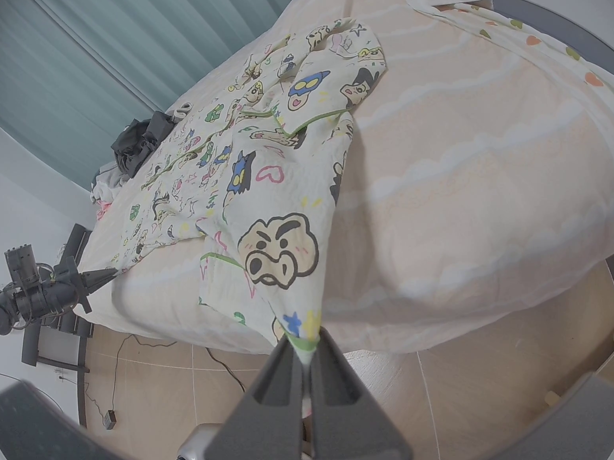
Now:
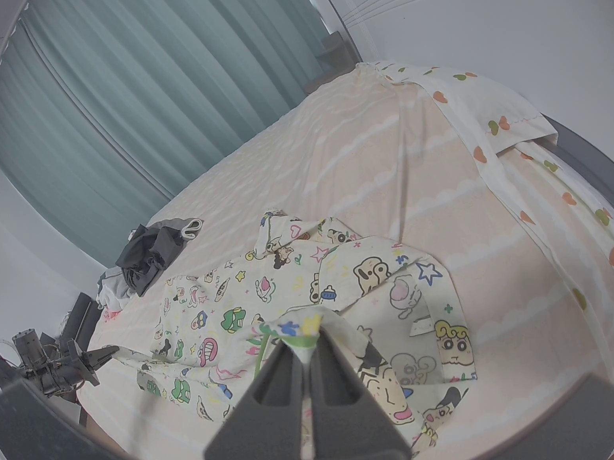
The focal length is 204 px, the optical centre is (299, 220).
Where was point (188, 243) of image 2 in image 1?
[178, 123]
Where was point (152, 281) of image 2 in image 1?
[143, 161]
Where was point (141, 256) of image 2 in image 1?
[135, 141]
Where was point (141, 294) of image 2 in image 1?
[133, 175]
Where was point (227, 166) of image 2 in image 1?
[218, 70]
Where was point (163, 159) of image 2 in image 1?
[154, 76]
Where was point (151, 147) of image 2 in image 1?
[143, 65]
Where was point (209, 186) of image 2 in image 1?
[200, 87]
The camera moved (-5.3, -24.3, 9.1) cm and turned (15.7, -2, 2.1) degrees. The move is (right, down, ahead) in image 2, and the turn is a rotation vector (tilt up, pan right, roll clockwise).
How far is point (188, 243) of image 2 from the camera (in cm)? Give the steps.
In image 1: (178, 123)
Lens distortion: too large to triangulate
Estimated depth ≈ 67.7 cm
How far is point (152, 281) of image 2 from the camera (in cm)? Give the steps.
In image 1: (143, 161)
Lens distortion: too large to triangulate
Estimated depth ≈ 64.6 cm
